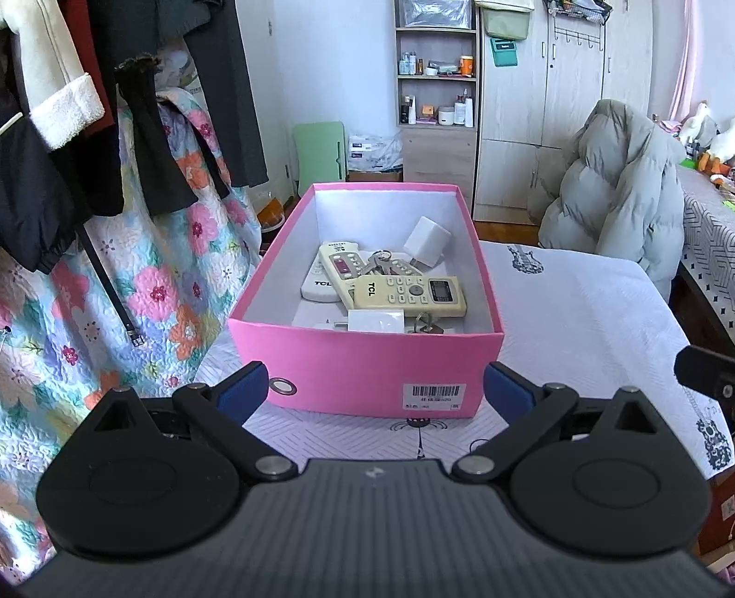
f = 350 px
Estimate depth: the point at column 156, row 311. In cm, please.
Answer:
79.2 centimeters
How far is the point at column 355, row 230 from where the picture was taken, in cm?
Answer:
49.9 centimeters
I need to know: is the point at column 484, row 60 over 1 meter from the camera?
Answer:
yep
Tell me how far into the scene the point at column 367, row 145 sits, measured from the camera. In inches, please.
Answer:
82.7 inches
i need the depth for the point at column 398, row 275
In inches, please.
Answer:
15.8 inches
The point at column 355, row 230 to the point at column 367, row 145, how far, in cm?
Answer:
183.6 centimeters
